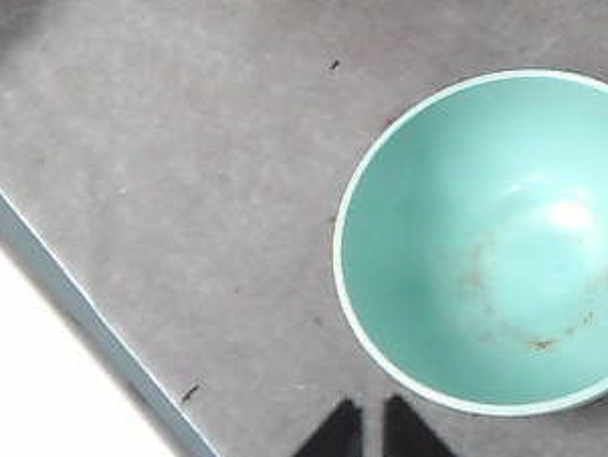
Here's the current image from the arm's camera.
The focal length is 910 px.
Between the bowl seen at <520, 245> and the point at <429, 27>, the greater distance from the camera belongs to the point at <429, 27>.
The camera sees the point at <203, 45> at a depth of 45.0cm.
